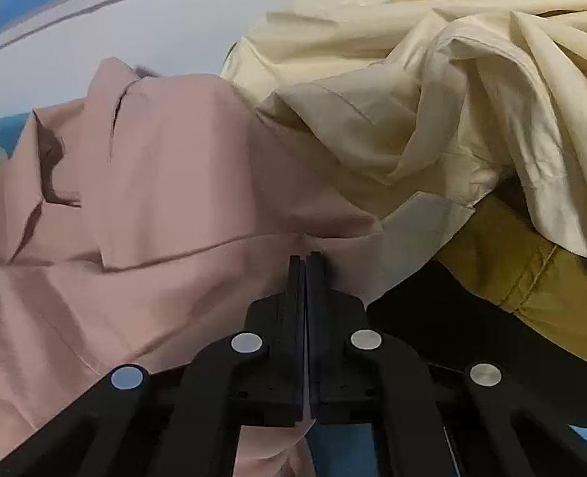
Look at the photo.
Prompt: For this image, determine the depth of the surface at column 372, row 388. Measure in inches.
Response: 2.8

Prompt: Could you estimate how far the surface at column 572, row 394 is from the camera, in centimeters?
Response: 10.5

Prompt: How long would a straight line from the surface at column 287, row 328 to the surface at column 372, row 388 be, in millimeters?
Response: 25

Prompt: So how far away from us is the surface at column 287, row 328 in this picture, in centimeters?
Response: 8.7

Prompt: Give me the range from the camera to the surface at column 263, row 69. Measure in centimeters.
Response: 17.8

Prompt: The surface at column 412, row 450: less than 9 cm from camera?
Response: Yes

